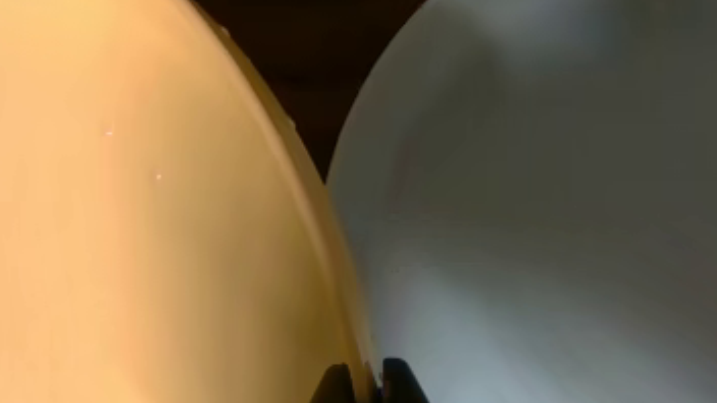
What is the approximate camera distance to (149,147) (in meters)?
0.124

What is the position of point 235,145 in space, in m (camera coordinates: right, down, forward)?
(-0.021, -0.010, 0.113)

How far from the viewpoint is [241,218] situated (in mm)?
116

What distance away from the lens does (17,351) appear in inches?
5.97

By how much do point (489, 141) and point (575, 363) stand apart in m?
0.061

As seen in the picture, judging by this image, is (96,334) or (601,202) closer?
(96,334)

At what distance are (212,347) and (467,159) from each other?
3.36 inches

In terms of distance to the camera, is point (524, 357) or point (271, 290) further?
point (524, 357)

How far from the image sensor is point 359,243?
0.174 metres

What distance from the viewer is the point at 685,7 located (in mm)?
170

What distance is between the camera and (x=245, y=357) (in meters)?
0.121

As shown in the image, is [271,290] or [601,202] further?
[601,202]

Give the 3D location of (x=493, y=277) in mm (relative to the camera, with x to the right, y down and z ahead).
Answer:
(35, 20, 174)

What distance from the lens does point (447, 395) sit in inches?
6.79

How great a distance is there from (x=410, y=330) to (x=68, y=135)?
9.6cm

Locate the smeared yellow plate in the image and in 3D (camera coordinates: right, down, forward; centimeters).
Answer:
[11, 218], at (-7.7, 0.4, 14.6)

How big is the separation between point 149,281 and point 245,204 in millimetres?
31

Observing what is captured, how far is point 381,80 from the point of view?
0.546 ft
